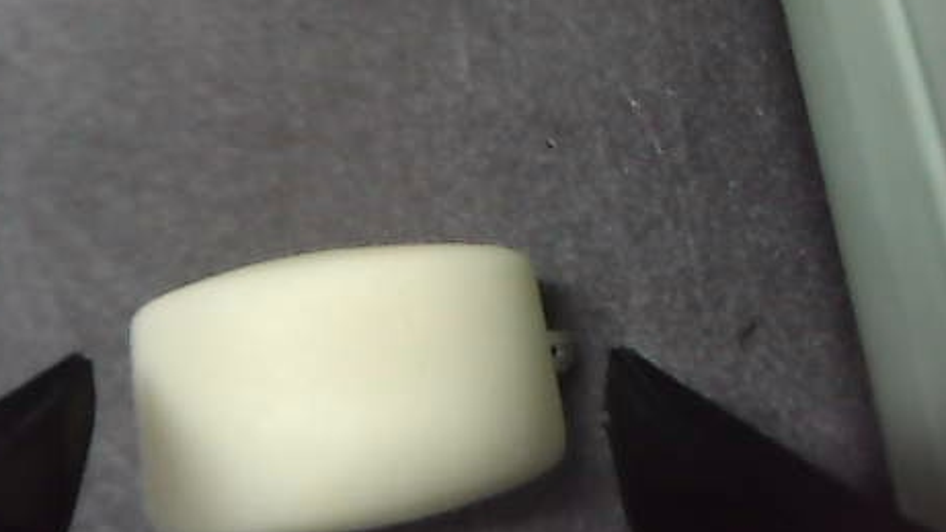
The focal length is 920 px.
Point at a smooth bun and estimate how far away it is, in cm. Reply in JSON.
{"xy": [347, 387], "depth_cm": 12.0}
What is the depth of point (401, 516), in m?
0.118
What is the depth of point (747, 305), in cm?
15.9
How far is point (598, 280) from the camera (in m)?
0.161
